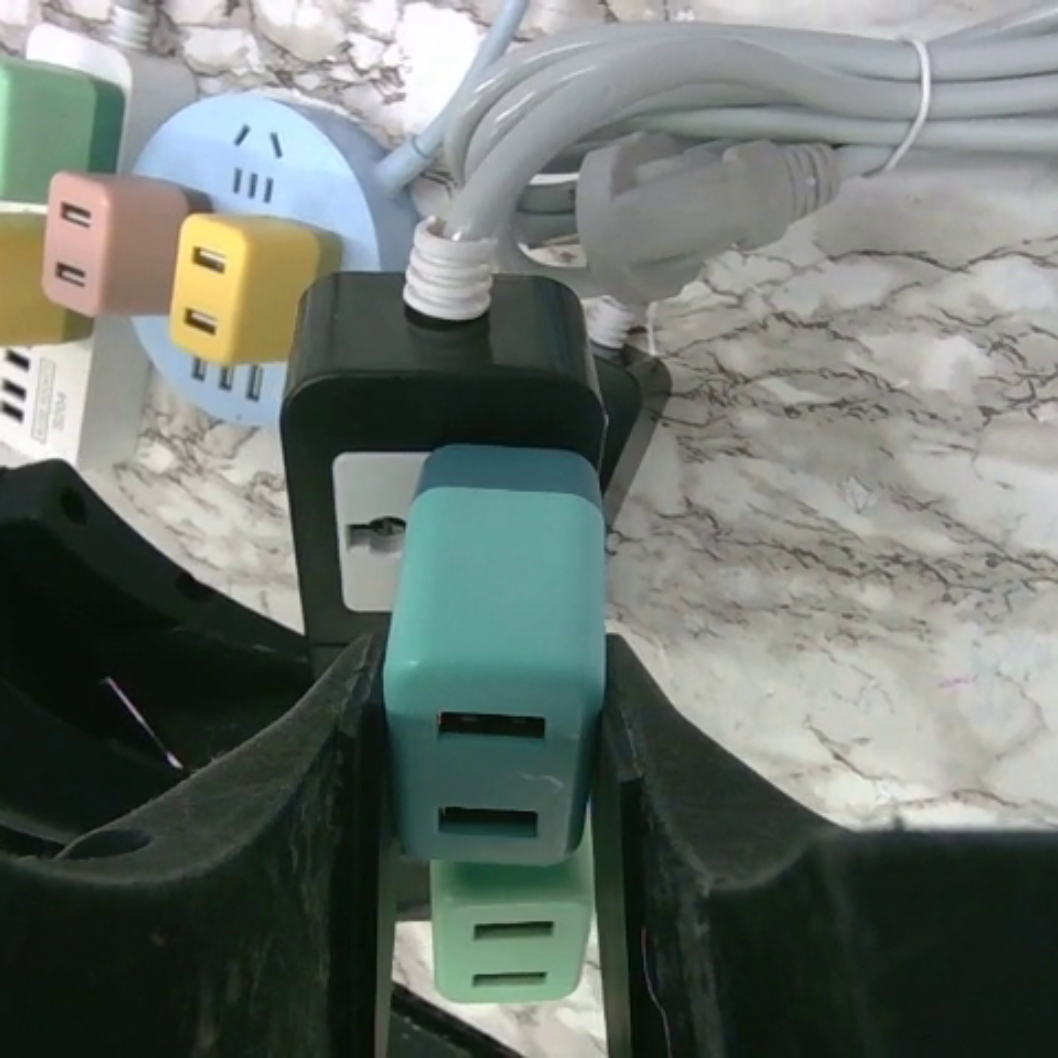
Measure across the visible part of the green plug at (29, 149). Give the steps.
True size ≈ 4.2 cm
Edges: (22, 201), (41, 61)
Size in pixels = √((41 − 22)² + (201 − 61)²) = 141 px
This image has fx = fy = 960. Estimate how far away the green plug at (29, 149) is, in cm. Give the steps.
Depth = focal length × true size / size in pixels = 960 × 4.2 / 141 = 28.6 cm
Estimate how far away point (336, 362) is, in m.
0.135
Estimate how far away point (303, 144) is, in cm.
29.9
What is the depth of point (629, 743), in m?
0.097
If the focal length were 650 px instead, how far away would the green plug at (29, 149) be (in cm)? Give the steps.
Depth = focal length × true size / size in pixels = 650 × 4.2 / 141 = 19.4 cm
